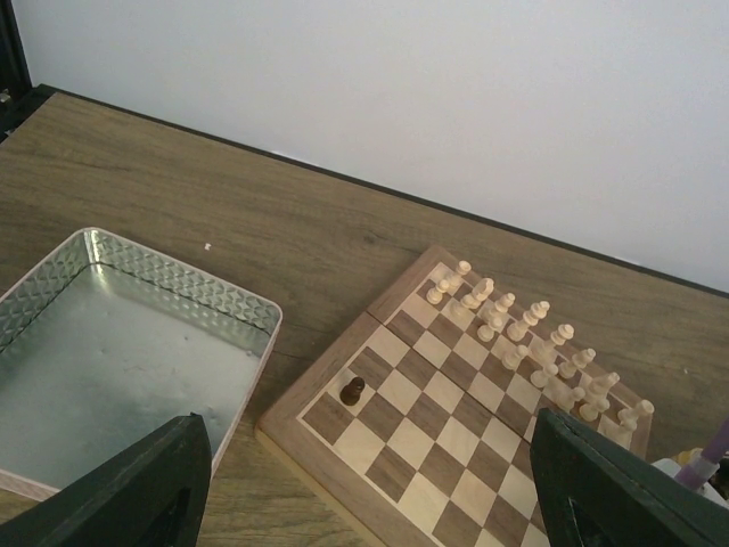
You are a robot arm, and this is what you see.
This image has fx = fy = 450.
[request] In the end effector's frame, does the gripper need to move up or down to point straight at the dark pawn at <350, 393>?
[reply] Down
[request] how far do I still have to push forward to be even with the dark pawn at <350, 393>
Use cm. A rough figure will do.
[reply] 20cm
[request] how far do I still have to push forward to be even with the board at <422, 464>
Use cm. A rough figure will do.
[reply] 18cm
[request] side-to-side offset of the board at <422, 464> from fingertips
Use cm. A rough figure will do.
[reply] Right 4cm
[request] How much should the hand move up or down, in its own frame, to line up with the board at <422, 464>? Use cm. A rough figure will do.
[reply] Down 20cm
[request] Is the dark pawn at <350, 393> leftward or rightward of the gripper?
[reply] Left
